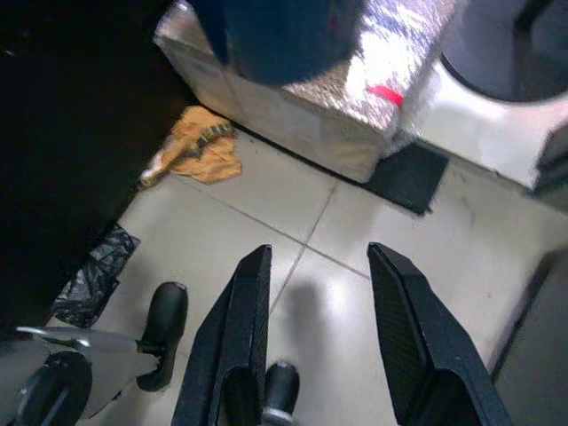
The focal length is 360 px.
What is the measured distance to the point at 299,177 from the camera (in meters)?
0.749

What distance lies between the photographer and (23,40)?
1.316 ft

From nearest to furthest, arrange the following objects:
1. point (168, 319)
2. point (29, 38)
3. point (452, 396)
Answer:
point (452, 396) < point (29, 38) < point (168, 319)

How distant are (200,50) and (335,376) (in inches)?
23.59

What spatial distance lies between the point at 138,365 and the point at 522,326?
623mm

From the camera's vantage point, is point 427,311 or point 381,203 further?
point 381,203

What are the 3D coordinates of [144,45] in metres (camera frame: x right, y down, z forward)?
(-0.225, -0.255, 0.562)

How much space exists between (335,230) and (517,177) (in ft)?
1.198

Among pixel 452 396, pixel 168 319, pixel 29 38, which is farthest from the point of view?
pixel 168 319

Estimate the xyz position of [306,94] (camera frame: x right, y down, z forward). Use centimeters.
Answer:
(2.7, -15.7, 49.9)

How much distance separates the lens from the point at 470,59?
0.744 meters

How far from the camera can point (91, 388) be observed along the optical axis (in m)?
0.391

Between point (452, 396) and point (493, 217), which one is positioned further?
point (493, 217)

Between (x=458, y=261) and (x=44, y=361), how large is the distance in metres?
0.668

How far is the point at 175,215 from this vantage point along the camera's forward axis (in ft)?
2.435

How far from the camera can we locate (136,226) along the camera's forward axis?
0.739m

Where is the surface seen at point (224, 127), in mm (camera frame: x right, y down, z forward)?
(-127, -165, 737)

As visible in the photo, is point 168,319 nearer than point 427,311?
No

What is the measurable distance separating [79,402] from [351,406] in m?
0.467

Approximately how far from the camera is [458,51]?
751 millimetres

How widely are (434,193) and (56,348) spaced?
657 mm

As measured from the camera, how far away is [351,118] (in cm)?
48.8

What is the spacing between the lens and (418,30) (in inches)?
20.05
